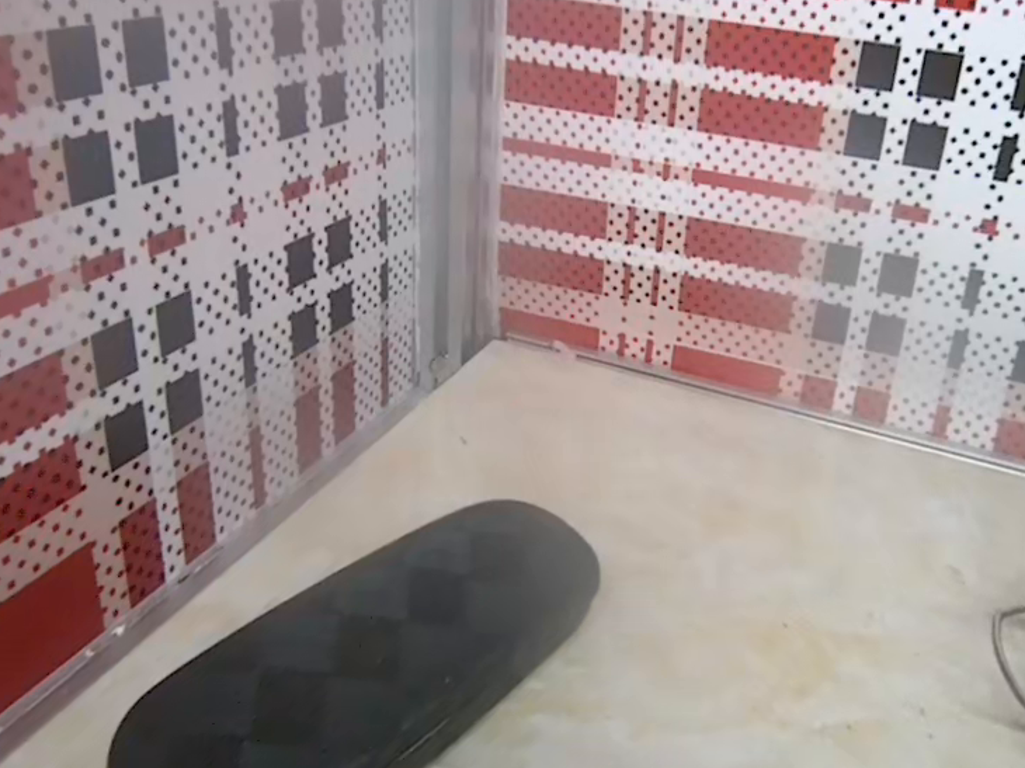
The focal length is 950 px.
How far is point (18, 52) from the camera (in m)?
0.298
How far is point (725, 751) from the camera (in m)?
0.306
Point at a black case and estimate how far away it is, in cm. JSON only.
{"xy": [325, 699], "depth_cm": 26.5}
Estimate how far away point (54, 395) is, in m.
0.339
